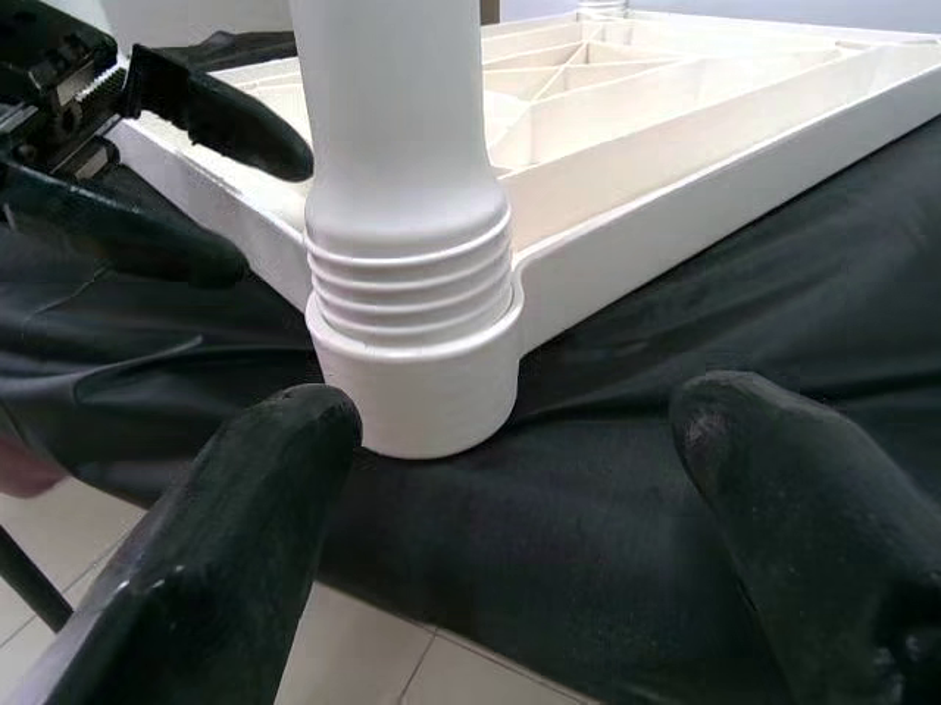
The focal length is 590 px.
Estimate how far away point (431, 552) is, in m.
0.146
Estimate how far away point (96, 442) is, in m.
0.197
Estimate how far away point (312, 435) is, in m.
0.079
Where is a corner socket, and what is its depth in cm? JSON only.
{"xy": [410, 369], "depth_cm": 14.0}
